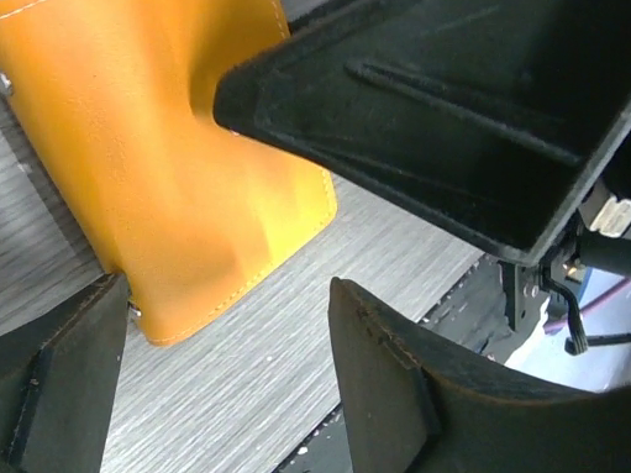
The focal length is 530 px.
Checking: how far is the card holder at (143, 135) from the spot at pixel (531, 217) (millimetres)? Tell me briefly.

~90 millimeters

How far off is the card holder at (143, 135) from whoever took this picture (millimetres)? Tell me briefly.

Looks like 127 millimeters.

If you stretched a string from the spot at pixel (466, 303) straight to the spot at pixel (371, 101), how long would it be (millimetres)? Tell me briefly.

It comes to 241 millimeters.

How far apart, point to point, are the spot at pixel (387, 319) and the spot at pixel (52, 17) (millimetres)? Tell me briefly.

Looks like 95 millimeters.

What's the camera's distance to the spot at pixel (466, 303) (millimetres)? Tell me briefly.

Looks like 338 millimeters.

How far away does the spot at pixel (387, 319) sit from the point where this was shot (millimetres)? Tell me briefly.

About 113 millimeters.

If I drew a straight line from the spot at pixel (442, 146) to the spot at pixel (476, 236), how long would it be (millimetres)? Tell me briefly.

That's roughly 21 millimeters.

